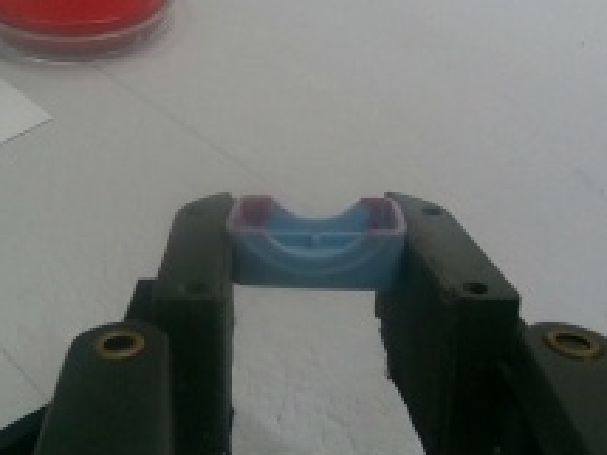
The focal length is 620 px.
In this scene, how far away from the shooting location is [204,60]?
236 millimetres

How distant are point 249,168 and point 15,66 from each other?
99mm

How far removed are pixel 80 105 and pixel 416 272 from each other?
160 mm

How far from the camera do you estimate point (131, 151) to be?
19.5 cm

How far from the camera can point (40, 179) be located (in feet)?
0.59

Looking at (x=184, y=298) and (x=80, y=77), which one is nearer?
(x=184, y=298)

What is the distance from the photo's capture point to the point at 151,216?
17.8 centimetres

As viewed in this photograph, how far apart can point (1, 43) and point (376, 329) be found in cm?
17.3

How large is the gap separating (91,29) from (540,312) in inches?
6.89

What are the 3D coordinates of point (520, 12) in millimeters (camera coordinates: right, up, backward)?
(104, 104, -303)

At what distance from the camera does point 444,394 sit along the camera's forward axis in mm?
76

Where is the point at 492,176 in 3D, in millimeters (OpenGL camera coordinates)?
(64, 17, -214)

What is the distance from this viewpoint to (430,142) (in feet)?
0.73

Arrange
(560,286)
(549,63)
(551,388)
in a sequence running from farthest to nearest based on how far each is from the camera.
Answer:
(549,63) → (560,286) → (551,388)

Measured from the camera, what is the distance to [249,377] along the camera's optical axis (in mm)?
148

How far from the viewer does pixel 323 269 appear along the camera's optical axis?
0.274 feet

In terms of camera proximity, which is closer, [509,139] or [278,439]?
[278,439]

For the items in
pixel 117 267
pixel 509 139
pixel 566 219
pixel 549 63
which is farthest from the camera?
pixel 549 63

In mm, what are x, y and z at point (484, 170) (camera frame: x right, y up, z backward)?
(61, 20, -216)

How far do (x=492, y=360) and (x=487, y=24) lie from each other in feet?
0.82

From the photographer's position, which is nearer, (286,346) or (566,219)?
(286,346)

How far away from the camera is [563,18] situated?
0.31m
